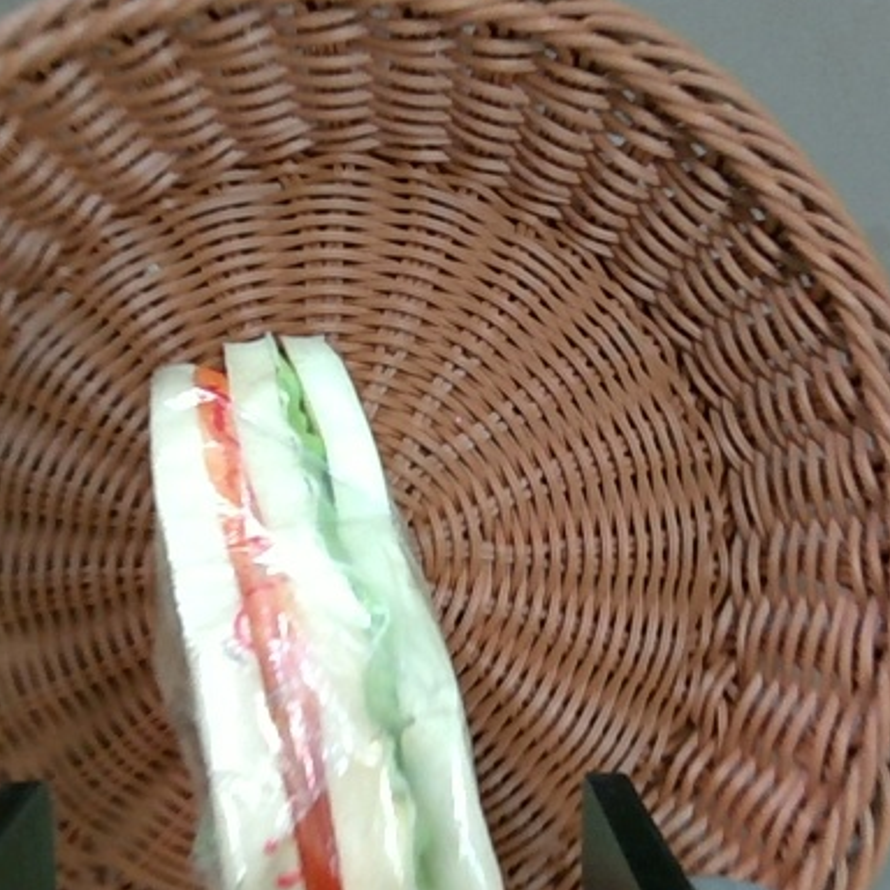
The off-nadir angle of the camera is 7 deg.
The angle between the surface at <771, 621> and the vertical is 30 deg.
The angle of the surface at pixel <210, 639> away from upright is 49 deg.
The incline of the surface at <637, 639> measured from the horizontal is 2 deg.
